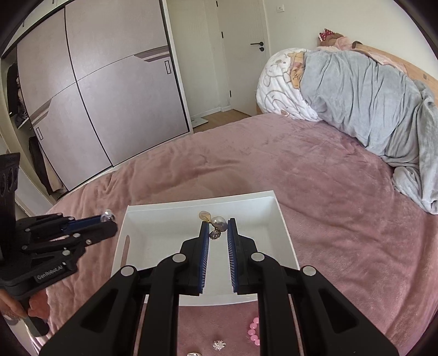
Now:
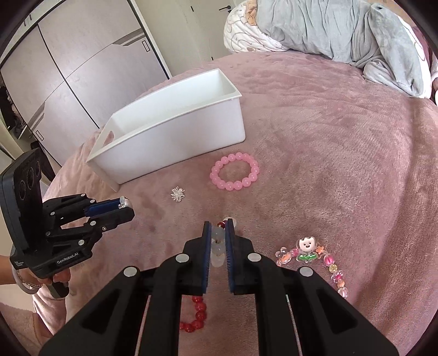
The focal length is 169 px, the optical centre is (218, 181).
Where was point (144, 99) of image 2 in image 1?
[173, 210]
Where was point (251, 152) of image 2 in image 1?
hidden
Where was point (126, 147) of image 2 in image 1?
hidden
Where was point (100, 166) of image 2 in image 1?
hidden
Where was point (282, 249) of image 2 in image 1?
out of view
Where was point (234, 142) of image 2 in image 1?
hidden
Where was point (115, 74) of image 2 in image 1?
[128, 93]
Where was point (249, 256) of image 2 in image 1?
on the gripper
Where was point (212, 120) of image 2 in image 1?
hidden
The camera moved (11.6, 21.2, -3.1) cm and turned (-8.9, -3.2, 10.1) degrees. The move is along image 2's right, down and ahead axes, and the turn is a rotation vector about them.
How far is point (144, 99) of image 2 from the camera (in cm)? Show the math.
Same point in image 1: (173, 210)
Lens distortion: too large to triangulate
Depth ≈ 33.7 cm
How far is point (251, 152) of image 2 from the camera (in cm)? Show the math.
Same point in image 1: hidden, so can't triangulate
Depth ≈ 25.8 cm
